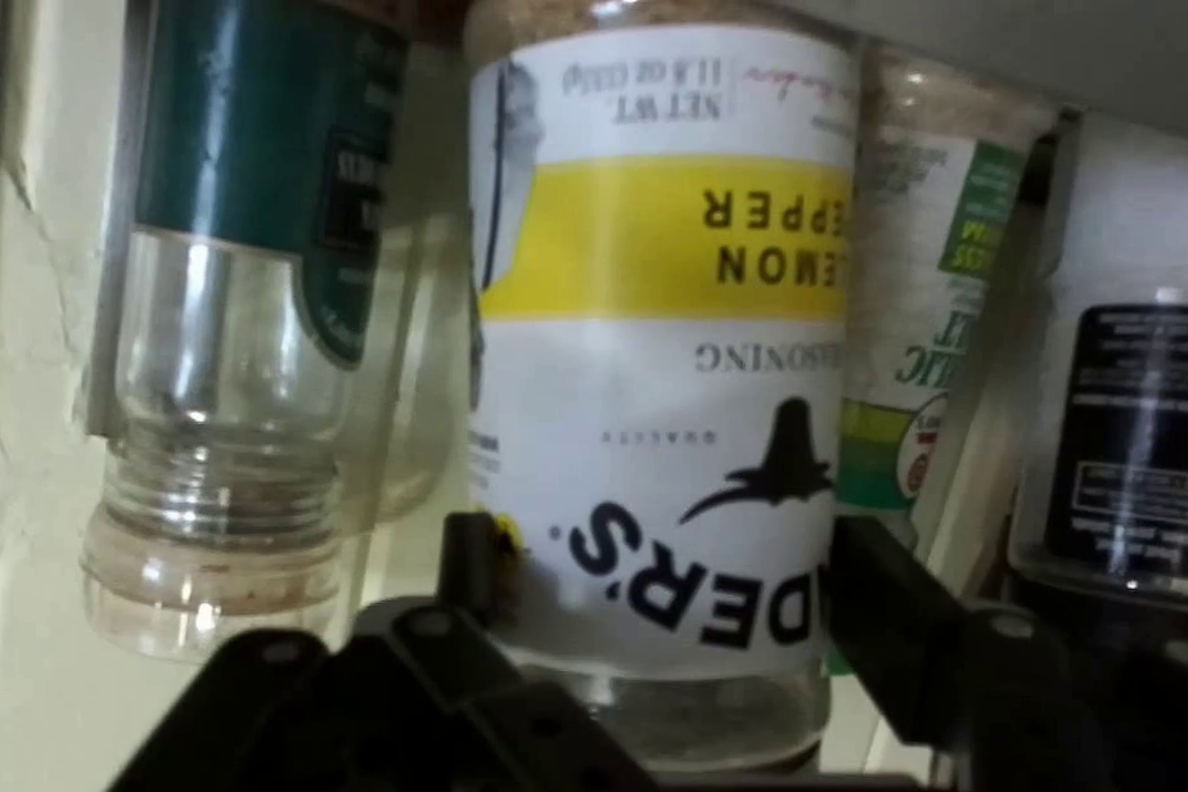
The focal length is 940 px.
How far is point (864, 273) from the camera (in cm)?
18.6
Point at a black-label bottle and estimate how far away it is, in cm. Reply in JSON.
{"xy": [1170, 451], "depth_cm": 17.9}
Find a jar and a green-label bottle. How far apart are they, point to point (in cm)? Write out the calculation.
Jar: pixel (669, 259), depth ≈ 13.5 cm
Green-label bottle: pixel (238, 193), depth ≈ 15.4 cm
Offset in the image plane ≈ 6.8 cm
Depth offset = 15.4 − 13.5 = 1.9 cm
Straight-line distance = √(offset in the image plane² + depth offset²) = √(6.8² + 1.9²) = 7.1 cm
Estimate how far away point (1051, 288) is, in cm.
19.9
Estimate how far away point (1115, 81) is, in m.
0.152
